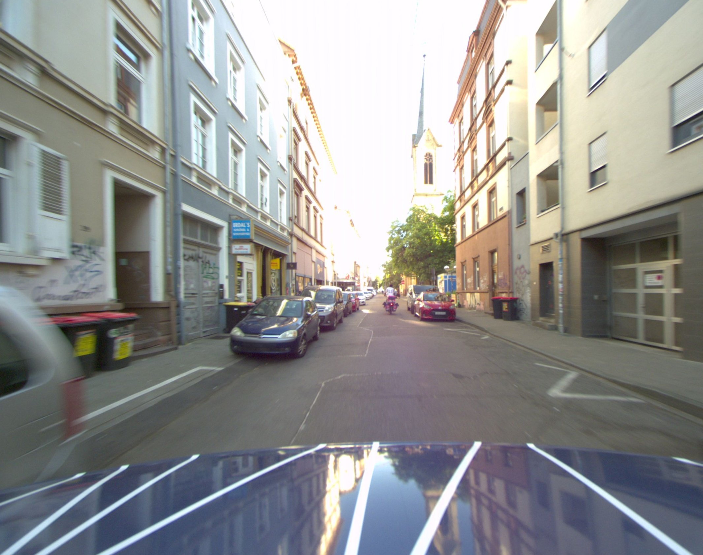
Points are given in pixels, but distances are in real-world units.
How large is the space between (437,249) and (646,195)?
2819cm

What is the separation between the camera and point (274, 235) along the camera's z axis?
16150mm

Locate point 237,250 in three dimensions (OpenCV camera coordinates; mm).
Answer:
(-4009, -936, 11248)

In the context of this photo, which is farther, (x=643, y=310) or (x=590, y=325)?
(x=590, y=325)

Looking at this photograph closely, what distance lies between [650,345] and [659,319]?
2.12m

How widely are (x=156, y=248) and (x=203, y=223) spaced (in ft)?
7.27

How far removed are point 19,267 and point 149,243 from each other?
115 inches

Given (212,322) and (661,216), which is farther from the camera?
(212,322)

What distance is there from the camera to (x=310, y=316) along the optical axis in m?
8.65

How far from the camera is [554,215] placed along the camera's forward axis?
10.2m

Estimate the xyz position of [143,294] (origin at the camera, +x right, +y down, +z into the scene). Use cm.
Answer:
(-507, 44, 786)

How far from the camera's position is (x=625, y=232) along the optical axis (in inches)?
283

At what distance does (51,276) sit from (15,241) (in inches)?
28.3

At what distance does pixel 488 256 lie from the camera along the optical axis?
1670cm

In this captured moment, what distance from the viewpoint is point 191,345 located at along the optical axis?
9.20 meters

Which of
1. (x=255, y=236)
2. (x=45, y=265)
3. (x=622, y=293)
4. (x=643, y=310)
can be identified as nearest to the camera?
(x=45, y=265)

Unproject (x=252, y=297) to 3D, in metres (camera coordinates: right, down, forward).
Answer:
(-4.35, 0.91, 13.81)

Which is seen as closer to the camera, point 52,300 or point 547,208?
point 52,300

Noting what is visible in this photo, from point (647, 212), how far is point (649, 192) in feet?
1.42

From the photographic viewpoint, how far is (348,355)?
770 centimetres

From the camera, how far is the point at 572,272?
30.1ft

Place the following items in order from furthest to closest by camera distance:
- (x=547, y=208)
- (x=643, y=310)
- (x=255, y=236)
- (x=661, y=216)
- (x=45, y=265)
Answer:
(x=255, y=236) > (x=547, y=208) > (x=643, y=310) > (x=661, y=216) > (x=45, y=265)

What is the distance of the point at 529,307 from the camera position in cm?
1211
